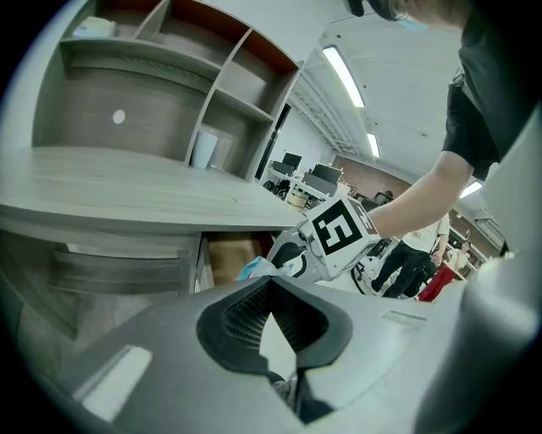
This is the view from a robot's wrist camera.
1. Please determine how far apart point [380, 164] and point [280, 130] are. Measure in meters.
Somewhere around 3.605 m.
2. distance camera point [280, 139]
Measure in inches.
Depth: 137.4 in.
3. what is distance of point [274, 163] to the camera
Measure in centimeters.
About 349.1 cm.
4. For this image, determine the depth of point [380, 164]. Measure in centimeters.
Close to 346.6 cm.
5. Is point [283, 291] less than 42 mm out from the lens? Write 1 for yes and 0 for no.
0
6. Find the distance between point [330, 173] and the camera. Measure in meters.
About 2.340 m from the camera.
